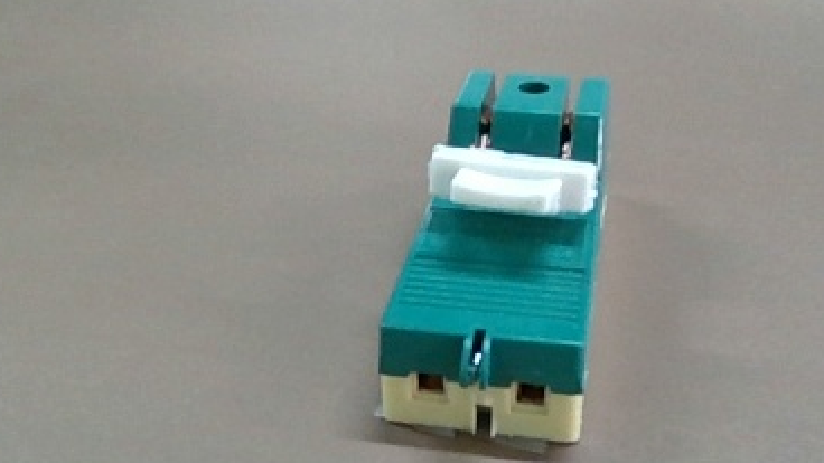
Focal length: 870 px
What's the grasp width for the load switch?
44 millimetres
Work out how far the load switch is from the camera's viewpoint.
198 millimetres
